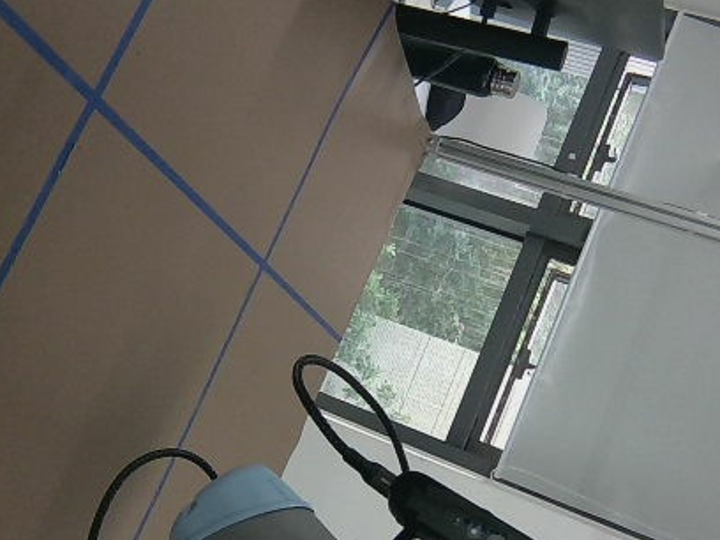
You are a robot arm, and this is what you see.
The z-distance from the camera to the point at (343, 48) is 102.5 centimeters.
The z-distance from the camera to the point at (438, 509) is 36.9 centimeters.
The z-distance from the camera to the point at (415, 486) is 37.3 centimeters.
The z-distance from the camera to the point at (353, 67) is 106.8 centimeters.
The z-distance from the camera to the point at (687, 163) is 268.5 centimeters.
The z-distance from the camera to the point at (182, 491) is 101.9 centimeters.
